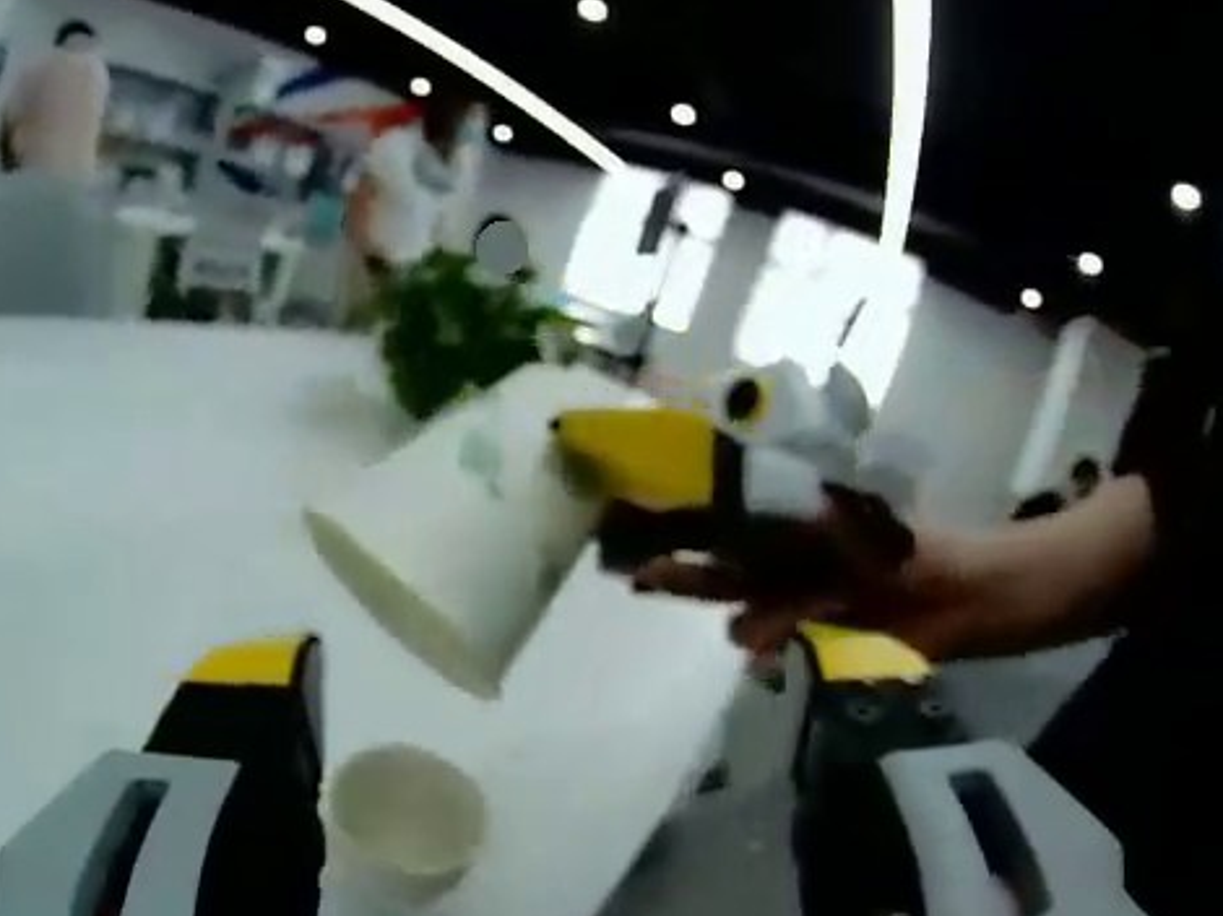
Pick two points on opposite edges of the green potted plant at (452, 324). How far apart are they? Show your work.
True span ~ 26.7 cm
Edge pixels: (380, 355), (533, 290)
Span in pixels = sqrt((533 - 380)**2 + (355 - 290)**2) = 166 px
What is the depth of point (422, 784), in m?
0.213
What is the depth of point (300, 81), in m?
4.299
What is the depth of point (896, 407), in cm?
429.2
